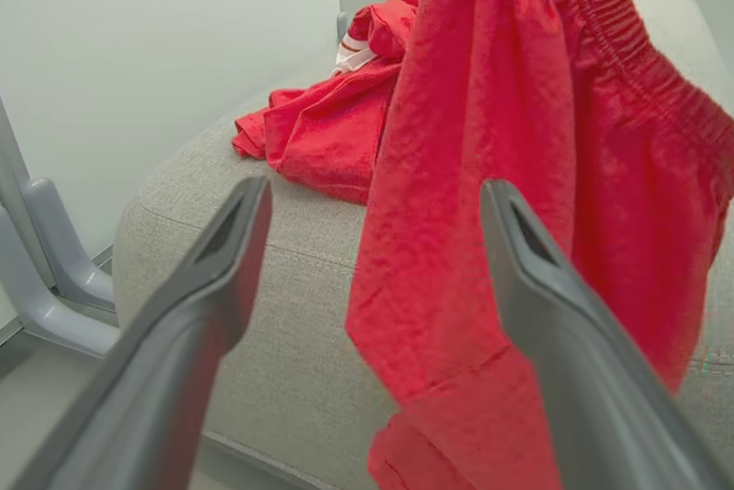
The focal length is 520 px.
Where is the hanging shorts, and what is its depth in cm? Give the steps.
Position in the image: (531, 152)
Edges: (380, 148), (720, 242)
Size in pixels = sqrt((720 - 380)**2 + (242 - 148)**2) = 353 px
Real size ~ 12.8 cm
Depth = focal length * real size / size in pixels = 520 * 12.8 / 353 = 18.9 cm
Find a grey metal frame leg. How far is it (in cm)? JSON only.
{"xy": [30, 249], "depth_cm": 66.4}
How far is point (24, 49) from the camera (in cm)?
62.1
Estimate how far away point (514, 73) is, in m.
0.19
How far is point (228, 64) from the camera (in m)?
1.00
